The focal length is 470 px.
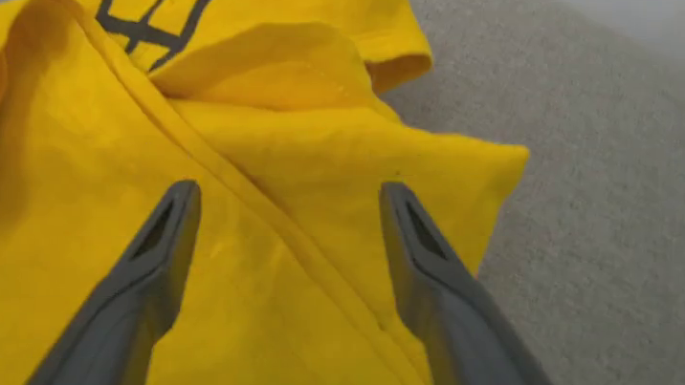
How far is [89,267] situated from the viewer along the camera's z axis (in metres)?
0.137

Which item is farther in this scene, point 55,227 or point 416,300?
point 55,227

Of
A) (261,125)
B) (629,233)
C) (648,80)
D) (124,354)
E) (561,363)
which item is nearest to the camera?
(124,354)

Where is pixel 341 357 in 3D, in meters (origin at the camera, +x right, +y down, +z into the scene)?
(-0.001, 0.045, 0.138)

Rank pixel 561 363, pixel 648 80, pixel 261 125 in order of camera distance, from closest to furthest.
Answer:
pixel 261 125
pixel 561 363
pixel 648 80

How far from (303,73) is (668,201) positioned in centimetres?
18.9

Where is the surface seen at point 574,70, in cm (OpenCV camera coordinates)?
(12.3, -6.6, 26.1)

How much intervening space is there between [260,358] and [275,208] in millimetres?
41

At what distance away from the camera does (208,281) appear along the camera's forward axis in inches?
5.27

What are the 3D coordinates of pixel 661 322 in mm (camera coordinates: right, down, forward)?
(122, 50, 202)

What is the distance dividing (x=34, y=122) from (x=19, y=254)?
1.58 inches

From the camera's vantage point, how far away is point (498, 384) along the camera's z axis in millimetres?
69

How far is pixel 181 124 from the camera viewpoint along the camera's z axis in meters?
0.132

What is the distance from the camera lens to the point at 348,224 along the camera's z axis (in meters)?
0.141

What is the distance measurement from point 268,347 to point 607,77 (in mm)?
233

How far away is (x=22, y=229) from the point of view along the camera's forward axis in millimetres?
137

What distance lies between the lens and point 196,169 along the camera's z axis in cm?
13.2

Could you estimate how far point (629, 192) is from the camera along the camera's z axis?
8.97 inches

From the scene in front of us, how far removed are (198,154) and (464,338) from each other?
0.087 metres

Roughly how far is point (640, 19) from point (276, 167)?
371 millimetres

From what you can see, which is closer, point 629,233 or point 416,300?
point 416,300

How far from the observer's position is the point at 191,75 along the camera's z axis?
5.35 inches

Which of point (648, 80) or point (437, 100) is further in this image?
point (648, 80)
